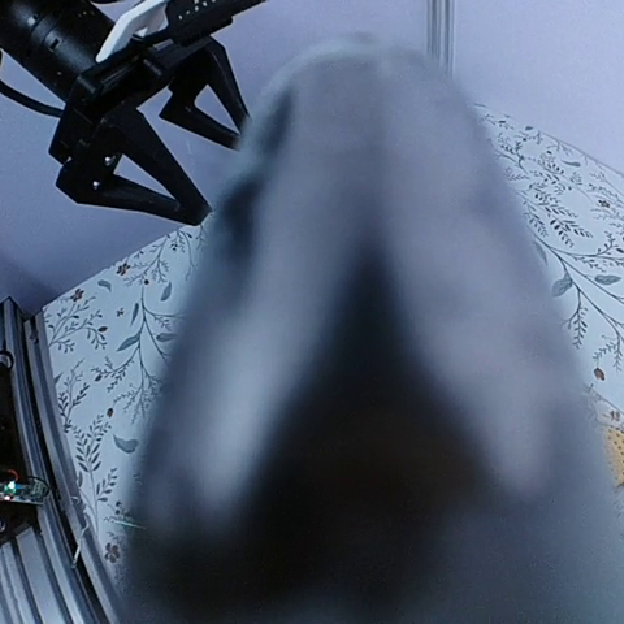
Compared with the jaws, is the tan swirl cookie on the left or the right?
Right, I think.
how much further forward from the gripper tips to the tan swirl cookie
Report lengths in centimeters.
Around 14.3 centimeters to go.
